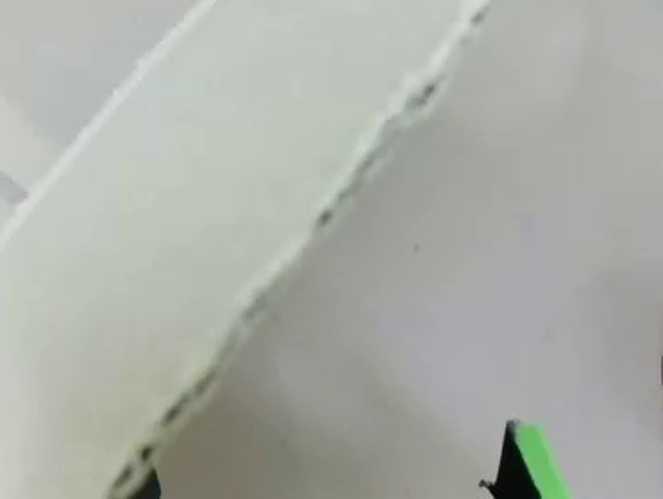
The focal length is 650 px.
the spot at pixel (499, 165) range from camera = 11.2 inches
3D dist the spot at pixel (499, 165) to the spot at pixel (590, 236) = 2.2 inches
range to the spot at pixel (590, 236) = 11.2 inches
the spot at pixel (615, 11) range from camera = 12.3 inches
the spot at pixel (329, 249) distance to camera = 10.4 inches
